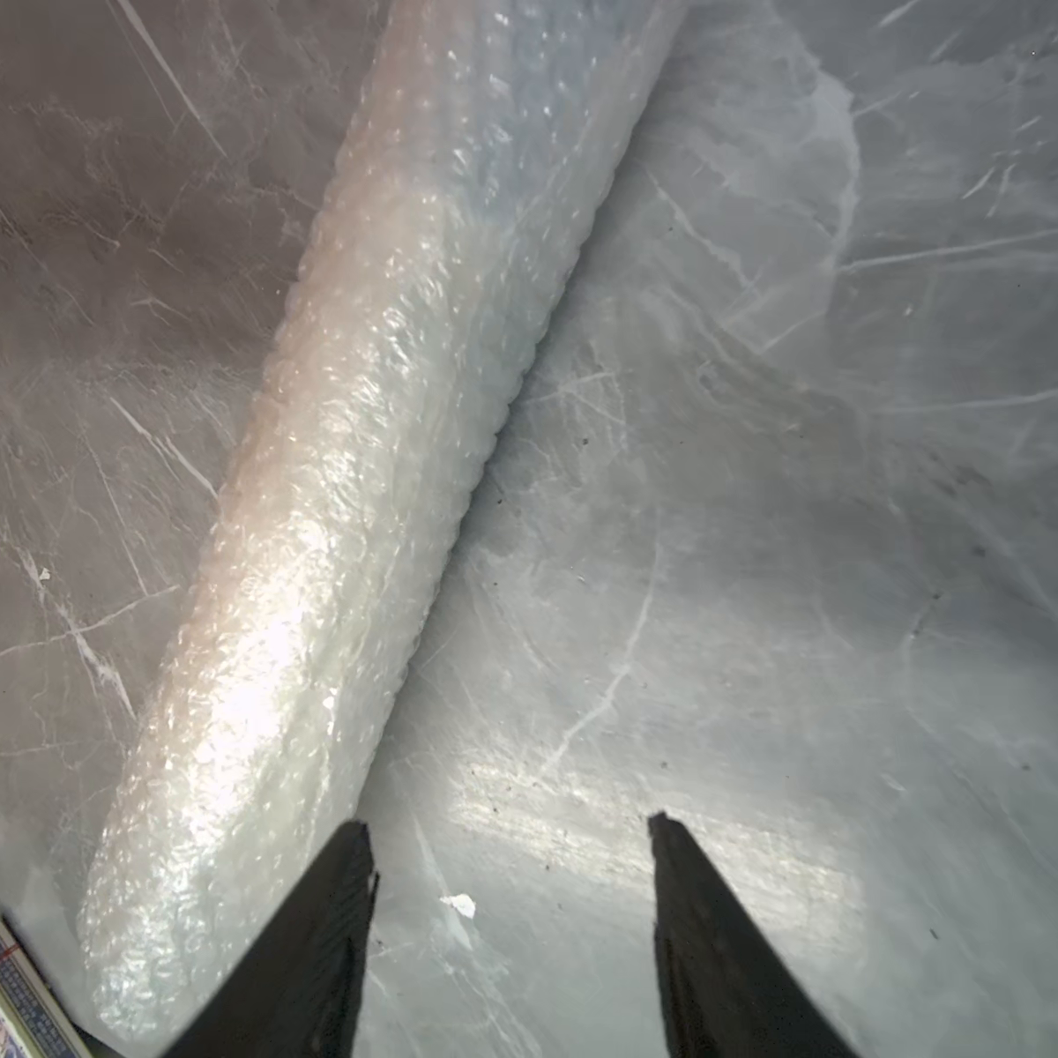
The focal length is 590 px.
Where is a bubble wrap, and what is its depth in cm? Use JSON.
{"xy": [507, 90], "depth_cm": 14.7}
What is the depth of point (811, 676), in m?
0.169
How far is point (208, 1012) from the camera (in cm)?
6.1
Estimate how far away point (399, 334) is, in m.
0.161
